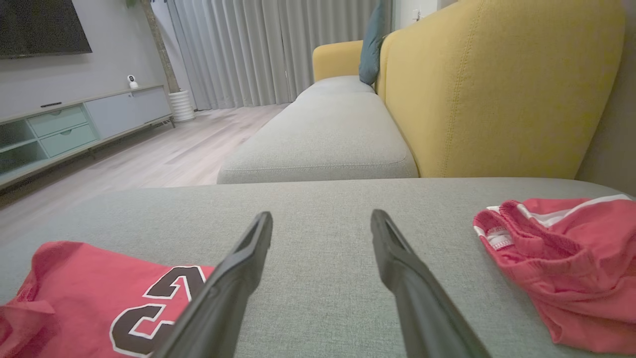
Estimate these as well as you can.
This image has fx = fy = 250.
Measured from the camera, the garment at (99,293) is 21.4 cm away.
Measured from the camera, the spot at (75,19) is 204.0 cm away.
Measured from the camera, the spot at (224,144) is 212.8 cm away.
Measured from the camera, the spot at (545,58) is 40.4 cm away.
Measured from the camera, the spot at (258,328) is 21.2 cm away.
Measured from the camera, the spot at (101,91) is 239.9 cm away.
